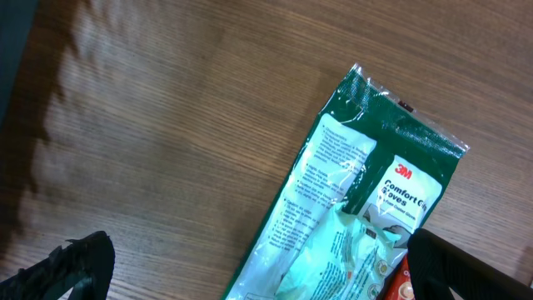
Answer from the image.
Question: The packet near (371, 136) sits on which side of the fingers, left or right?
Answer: Right

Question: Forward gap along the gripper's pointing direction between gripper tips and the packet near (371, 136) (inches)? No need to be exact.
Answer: Around 5 inches

